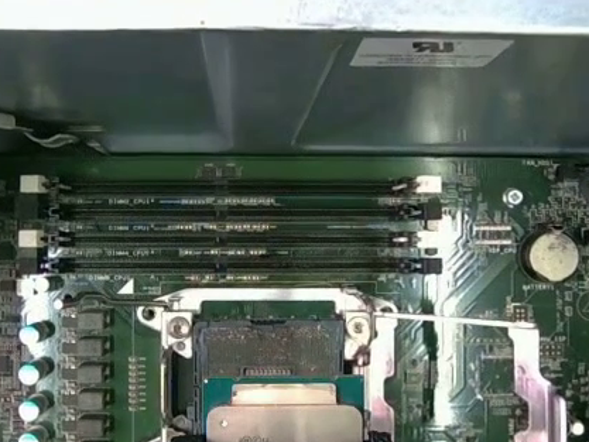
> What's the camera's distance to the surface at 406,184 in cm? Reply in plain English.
The camera is 22.2 cm from the surface at 406,184.
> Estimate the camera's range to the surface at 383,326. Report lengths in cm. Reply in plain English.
Approximately 22.2 cm.
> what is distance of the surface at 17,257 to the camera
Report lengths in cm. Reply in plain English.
Around 21.3 cm.
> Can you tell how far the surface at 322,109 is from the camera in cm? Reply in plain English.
Maybe 16.3 cm.
